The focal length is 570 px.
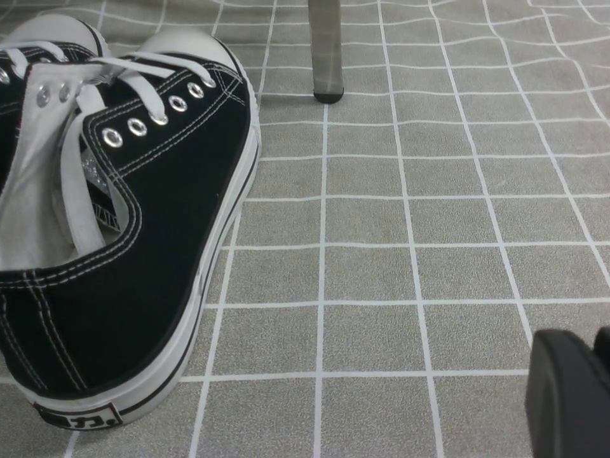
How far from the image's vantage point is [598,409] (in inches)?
3.21

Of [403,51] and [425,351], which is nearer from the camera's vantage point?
[425,351]

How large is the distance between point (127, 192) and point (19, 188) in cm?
4.2

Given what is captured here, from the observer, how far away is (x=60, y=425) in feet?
0.762

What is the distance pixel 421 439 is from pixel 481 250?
0.369 feet

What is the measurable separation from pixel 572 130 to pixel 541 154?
1.48 inches

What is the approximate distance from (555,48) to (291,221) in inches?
11.00

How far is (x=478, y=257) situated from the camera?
0.296 meters

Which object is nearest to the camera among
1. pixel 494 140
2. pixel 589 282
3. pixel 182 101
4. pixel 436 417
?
pixel 436 417

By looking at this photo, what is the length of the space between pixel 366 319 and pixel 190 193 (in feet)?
0.340

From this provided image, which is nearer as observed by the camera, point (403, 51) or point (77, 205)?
point (77, 205)

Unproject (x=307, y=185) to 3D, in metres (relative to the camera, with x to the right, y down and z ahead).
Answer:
(0.002, -0.026, 0.345)

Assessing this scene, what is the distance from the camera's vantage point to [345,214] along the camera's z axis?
32.5 cm

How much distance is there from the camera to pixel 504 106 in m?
0.395

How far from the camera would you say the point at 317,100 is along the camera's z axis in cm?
41.2

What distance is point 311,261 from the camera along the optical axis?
0.986 feet

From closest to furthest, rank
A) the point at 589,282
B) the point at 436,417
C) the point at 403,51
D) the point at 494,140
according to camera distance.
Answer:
the point at 436,417 < the point at 589,282 < the point at 494,140 < the point at 403,51

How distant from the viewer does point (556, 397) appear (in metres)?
0.089

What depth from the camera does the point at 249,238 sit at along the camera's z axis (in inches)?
12.39

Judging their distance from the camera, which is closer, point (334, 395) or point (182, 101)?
point (334, 395)

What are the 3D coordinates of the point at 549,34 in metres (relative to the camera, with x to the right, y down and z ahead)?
(0.202, -0.161, 0.466)

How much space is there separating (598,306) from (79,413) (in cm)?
23.3

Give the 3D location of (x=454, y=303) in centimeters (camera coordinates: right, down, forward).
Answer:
(7.2, 3.6, 27.5)
